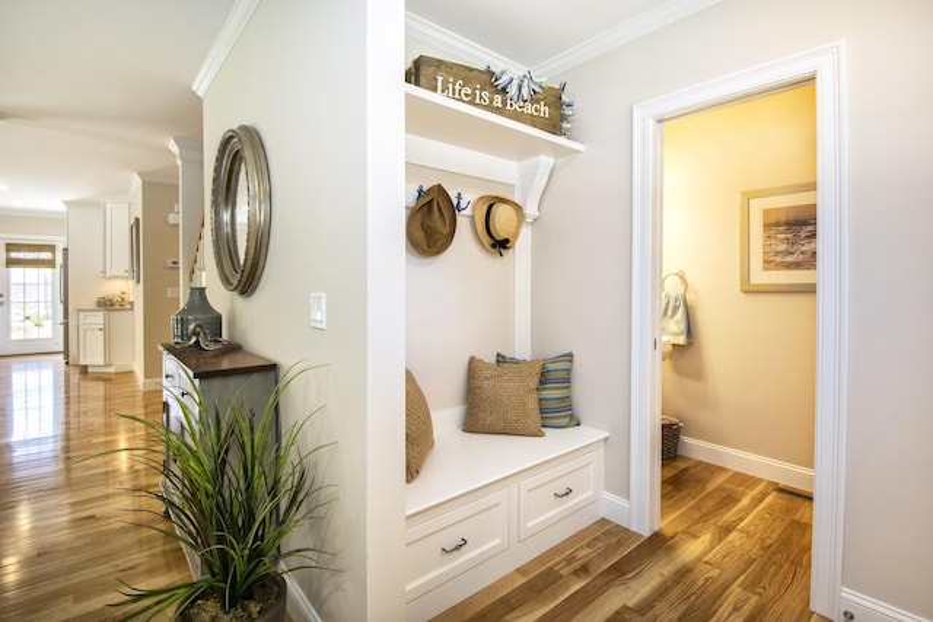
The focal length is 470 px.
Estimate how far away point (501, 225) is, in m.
2.441
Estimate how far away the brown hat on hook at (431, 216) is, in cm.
212.5
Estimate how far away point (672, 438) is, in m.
3.066
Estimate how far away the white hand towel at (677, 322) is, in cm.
310.5
